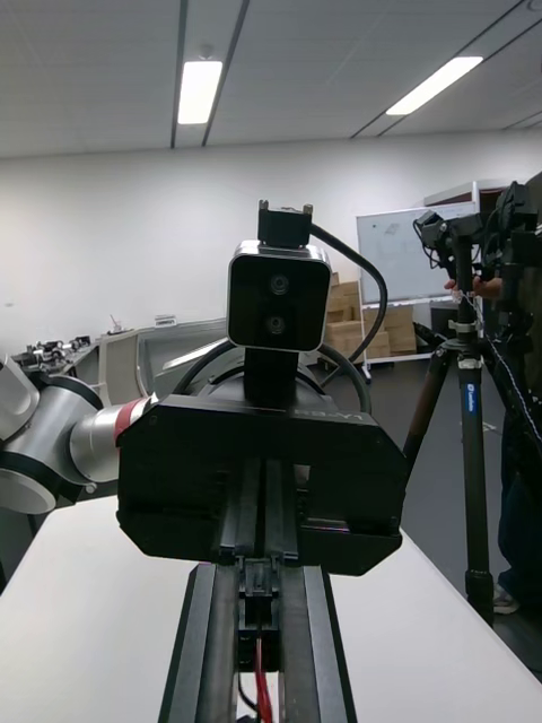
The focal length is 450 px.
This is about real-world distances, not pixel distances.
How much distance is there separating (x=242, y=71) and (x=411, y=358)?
10.484ft

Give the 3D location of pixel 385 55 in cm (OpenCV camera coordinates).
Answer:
(94.3, -239.5, 342.5)

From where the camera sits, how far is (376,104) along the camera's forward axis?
169.87 inches

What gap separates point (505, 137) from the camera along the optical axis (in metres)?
5.39

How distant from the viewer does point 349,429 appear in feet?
0.59

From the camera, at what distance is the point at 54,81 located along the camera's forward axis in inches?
121.27

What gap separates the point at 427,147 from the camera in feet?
17.09

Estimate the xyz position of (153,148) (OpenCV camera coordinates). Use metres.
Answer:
(-1.153, -2.212, 4.553)

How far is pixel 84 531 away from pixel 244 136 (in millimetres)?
4605

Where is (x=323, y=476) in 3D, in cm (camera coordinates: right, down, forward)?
(2.4, 4.7, 18.3)

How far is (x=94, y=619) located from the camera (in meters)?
0.67

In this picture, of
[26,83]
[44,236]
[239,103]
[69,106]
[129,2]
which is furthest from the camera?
[44,236]

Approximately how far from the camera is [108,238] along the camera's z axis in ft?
14.74

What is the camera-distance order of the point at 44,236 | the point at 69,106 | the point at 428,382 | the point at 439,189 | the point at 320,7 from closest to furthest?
the point at 428,382 < the point at 320,7 < the point at 69,106 < the point at 44,236 < the point at 439,189

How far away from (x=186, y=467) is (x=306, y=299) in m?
0.09

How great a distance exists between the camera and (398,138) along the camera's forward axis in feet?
16.85

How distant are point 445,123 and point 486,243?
517.5 centimetres

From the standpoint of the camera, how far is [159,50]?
2.89m

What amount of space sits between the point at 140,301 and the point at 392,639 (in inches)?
173.37

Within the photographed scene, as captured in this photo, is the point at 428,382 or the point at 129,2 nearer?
the point at 428,382

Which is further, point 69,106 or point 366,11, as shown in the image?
point 69,106

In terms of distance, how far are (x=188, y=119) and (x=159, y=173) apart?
0.72 m

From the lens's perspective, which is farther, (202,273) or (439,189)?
(439,189)
